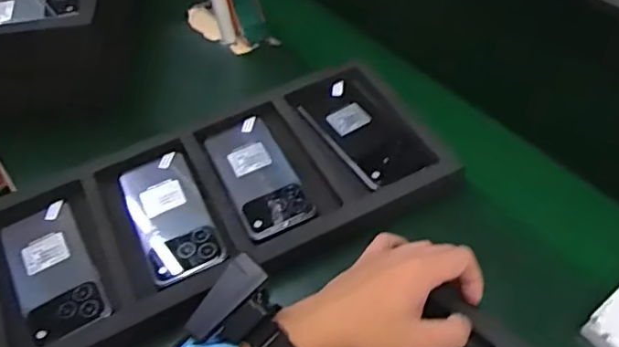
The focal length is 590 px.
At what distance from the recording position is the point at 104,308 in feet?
1.838

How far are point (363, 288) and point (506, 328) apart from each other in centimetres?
13.0

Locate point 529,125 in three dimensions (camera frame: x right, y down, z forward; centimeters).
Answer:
(29.2, -6.4, 77.6)

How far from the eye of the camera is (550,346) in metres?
0.461

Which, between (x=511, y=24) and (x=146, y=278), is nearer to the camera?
(x=146, y=278)

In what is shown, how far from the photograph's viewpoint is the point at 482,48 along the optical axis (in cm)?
76.2

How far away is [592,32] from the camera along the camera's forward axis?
740mm

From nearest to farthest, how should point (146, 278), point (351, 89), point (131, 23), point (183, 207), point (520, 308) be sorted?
point (520, 308)
point (146, 278)
point (183, 207)
point (351, 89)
point (131, 23)

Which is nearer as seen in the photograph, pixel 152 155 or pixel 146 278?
pixel 146 278

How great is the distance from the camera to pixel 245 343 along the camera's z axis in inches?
16.43

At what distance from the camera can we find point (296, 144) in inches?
25.85

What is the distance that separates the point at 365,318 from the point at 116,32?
667 mm

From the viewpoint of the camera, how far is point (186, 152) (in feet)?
2.178

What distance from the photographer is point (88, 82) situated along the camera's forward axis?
89.1cm

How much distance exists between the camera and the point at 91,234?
0.624m

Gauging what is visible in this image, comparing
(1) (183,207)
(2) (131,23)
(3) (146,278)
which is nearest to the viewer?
(3) (146,278)

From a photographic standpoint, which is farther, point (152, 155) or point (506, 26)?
point (506, 26)

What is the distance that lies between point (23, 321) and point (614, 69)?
0.735 metres

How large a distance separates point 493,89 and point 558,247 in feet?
0.965

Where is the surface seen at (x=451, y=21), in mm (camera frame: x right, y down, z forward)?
(181, -195, 752)

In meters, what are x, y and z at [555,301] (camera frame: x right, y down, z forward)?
(0.210, 0.110, 0.498)

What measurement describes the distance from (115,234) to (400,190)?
0.973 feet

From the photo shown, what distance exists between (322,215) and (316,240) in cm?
2.9
